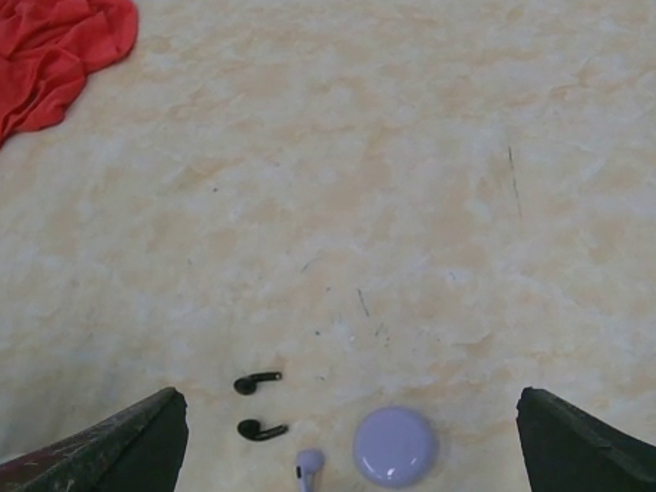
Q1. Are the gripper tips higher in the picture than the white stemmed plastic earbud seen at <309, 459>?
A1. Yes

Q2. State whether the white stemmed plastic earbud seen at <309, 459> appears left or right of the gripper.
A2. Left

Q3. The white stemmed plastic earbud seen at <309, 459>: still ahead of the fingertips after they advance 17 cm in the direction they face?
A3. No

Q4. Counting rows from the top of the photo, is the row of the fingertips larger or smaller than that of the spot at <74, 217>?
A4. Larger

